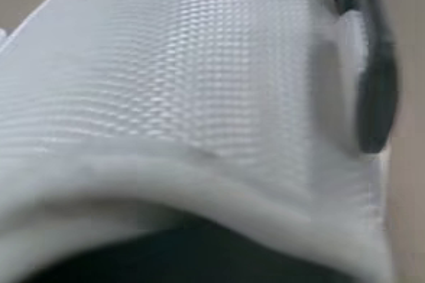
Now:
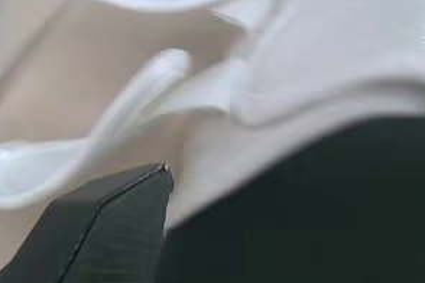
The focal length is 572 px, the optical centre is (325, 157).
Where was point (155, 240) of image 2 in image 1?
on the gripper
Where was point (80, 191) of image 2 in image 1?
out of view
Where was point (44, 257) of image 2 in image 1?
on the gripper
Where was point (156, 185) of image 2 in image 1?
on the gripper
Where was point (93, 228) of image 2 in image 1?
on the gripper
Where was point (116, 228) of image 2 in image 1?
on the gripper
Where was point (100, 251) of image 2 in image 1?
on the gripper
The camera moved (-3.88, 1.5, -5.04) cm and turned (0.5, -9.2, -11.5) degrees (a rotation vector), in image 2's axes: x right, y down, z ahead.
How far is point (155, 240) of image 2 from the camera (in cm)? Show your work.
In image 1: it moves with the camera, so can't triangulate
Depth ≈ 9.2 cm
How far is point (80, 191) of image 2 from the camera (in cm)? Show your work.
In image 1: out of view, so can't triangulate
Depth ≈ 8.2 cm
